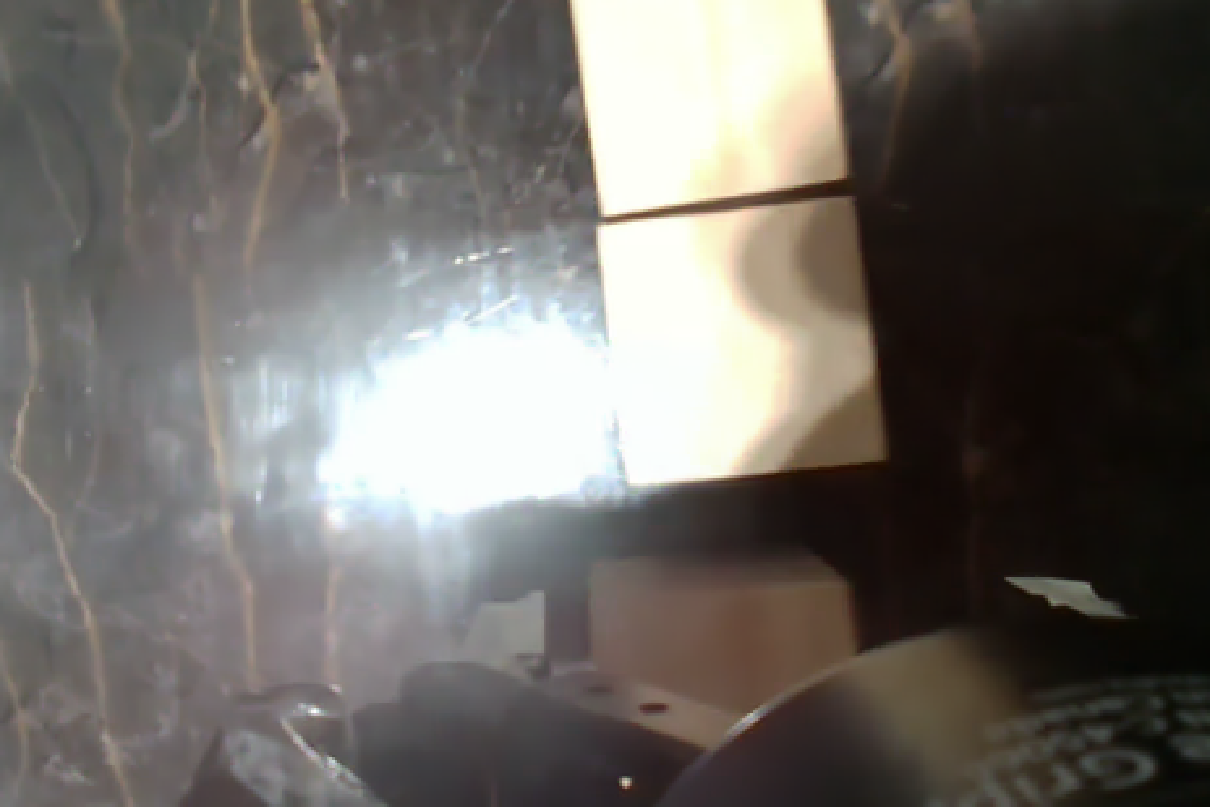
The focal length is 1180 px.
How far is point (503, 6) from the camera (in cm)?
27.7
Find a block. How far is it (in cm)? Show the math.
Location: (696, 9)
Edge pixels: (583, 88), (828, 48)
Apparent size = √((828 - 583)² + (88 - 48)²) = 248 px
Real size ≈ 4.7 cm
Distance from the camera = focal length × real size / apparent size = 1180 × 4.7 / 248 = 22.4 cm
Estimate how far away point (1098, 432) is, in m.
0.27
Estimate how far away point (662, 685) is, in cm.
22.2
